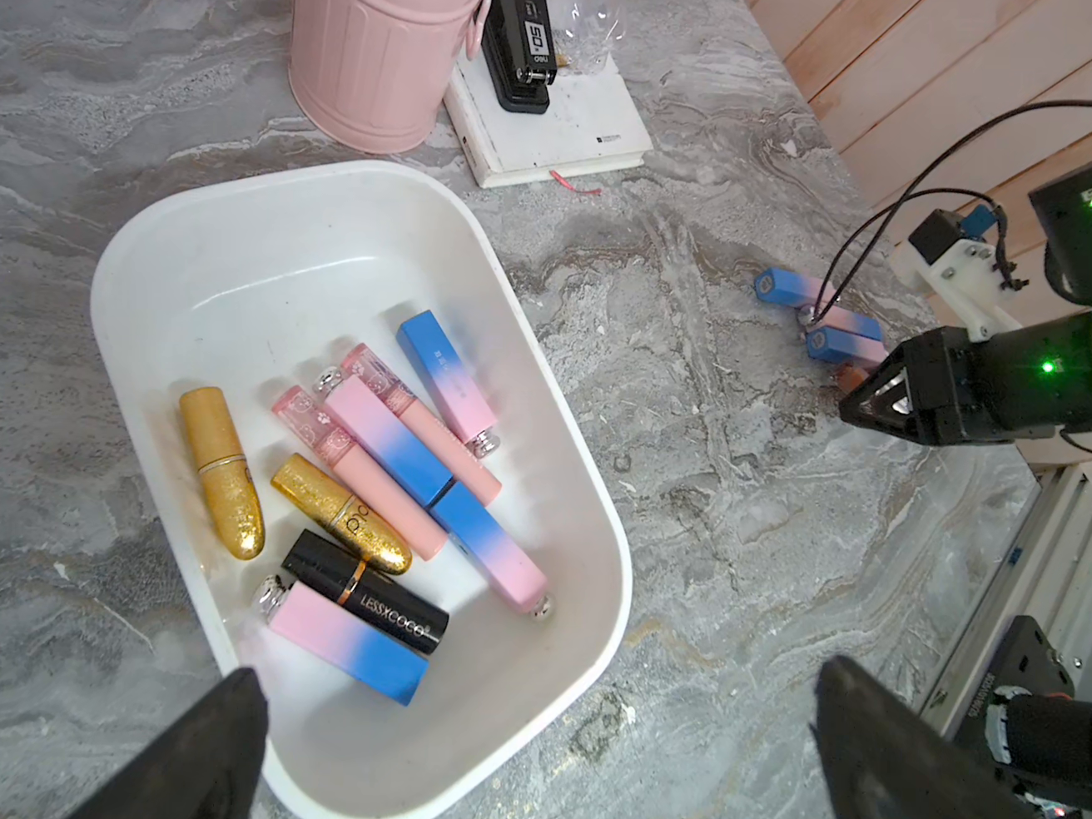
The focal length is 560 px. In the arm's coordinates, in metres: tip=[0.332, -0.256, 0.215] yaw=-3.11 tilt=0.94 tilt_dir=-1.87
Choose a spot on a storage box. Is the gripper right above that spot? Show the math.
Storage box: pixel (275, 290)
Going straight down, the gripper lands at: (376, 644)
Gap right in the picture: about -0.067 m
Gap up in the picture: about 0.158 m
Picture right, in the arm's axes = (cos(yaw), sin(yaw)) = (cos(-3.11), sin(-3.11)) = (-1.000, -0.032)
Picture up, in the arm's axes = (-sin(yaw), cos(yaw)) = (0.032, -1.000)
Move = gap right * picture right + gap up * picture up = -0.067 * (-1.000, -0.032) + 0.158 * (0.032, -1.000) = (0.072, -0.156) m
Target = tip + move = (0.332, -0.256) + (0.072, -0.156) = (0.404, -0.412) m
Length of the move = sqrt(0.072^2 + (-0.156)^2) = 0.172 m
Lined up (within 0.02 m)? 0.172 >= 0.02, so no
